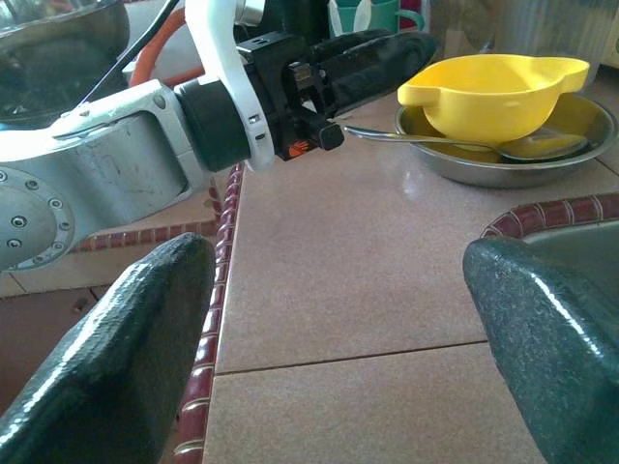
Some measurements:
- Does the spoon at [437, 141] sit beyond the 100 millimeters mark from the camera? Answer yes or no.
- yes
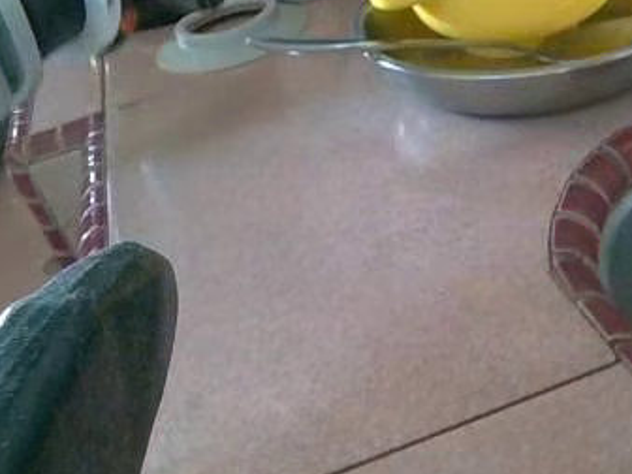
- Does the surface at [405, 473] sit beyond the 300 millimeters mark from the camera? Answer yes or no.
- no
